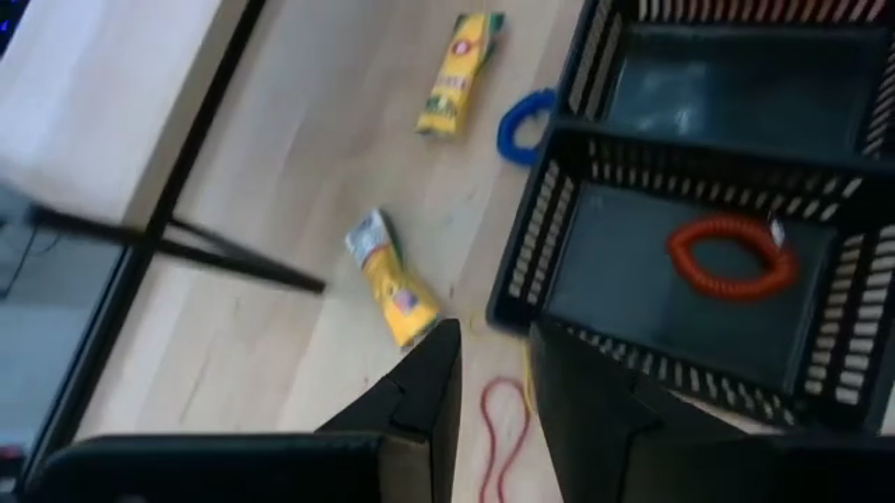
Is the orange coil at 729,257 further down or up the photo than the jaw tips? up
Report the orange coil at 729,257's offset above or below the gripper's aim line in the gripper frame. down 2.5 cm
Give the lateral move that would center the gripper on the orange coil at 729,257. right 13.4 cm
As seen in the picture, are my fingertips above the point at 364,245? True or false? false
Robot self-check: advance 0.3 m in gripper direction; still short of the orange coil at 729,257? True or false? false
